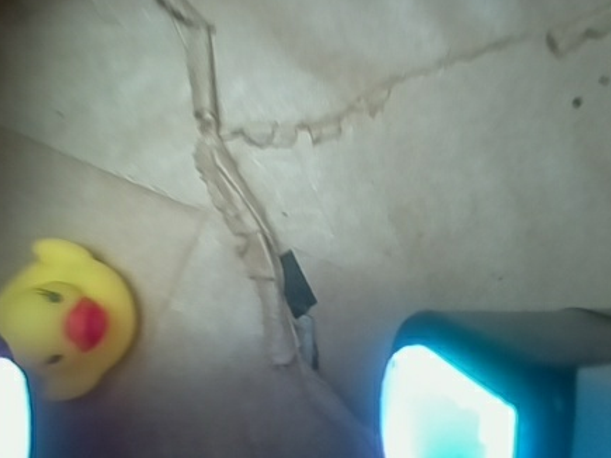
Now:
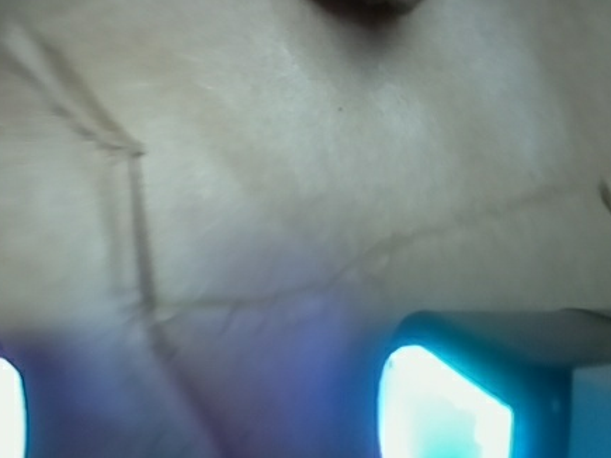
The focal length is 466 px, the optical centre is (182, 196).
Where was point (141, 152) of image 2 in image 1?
[213, 29]
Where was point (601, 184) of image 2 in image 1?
[547, 36]
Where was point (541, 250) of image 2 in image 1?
[501, 81]
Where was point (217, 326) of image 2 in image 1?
[266, 141]
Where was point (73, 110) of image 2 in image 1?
[168, 5]
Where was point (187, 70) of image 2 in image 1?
out of view
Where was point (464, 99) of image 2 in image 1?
out of view
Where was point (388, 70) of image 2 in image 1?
out of view
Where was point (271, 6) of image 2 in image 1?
out of view
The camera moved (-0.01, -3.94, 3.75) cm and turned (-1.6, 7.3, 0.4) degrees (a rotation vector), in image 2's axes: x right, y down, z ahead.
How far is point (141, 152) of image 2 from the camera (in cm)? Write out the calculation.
In image 1: (213, 29)
Lens distortion: small
Without the rotation = (213, 29) rotated by (1.6, -7.3, -0.4) degrees = (152, 14)
Parallax in y = 14 - 152 = -138 px
Pixels from centre = 14 - 196 = -182 px
Depth = (focal length * move down - pixels from centre * move ahead) / parallax = (466 * (-3.94) - (-182) * 3.75) / (-138) = (-1836.04 - (-682.5)) / (-138) = -1153.54 / (-138) = 8.4 cm
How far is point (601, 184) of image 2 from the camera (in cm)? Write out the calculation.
In image 1: (547, 36)
Lens distortion: too large to triangulate
Estimated depth: about 7.4 cm
